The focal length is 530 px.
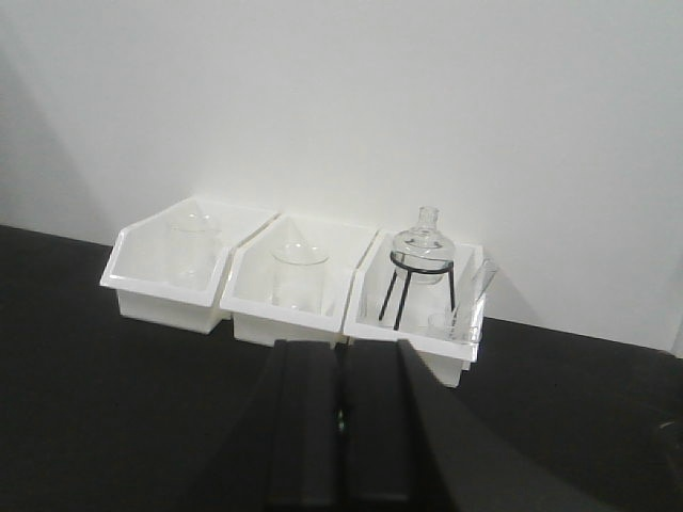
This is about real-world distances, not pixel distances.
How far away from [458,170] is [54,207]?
690mm

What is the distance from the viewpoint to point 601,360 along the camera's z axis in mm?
716

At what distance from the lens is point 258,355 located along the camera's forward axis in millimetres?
646

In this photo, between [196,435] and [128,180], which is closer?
[196,435]

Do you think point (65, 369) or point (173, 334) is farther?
point (173, 334)

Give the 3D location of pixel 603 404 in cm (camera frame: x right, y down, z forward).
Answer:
(30.6, 19.4, 62.3)

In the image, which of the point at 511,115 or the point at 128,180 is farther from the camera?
the point at 128,180

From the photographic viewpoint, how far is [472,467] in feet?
0.237

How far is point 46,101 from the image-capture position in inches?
34.21

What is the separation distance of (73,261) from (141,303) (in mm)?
240

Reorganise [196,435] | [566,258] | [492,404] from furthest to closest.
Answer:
[566,258] → [492,404] → [196,435]

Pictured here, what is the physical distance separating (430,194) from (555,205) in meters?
0.172

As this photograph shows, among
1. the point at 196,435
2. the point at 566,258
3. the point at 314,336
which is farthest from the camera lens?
the point at 566,258

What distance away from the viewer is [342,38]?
73.4cm

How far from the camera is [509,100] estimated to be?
27.98 inches

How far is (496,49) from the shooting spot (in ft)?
2.280

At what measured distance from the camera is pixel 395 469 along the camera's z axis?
0.262ft

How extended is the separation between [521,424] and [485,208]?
30.9cm

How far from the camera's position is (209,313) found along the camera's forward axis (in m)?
0.669

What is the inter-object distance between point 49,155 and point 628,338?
95.9 cm

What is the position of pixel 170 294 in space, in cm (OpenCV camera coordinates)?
(-21.1, 6.9, 65.3)

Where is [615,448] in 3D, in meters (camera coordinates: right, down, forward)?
(0.284, 0.217, 0.552)

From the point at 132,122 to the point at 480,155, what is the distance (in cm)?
54.1
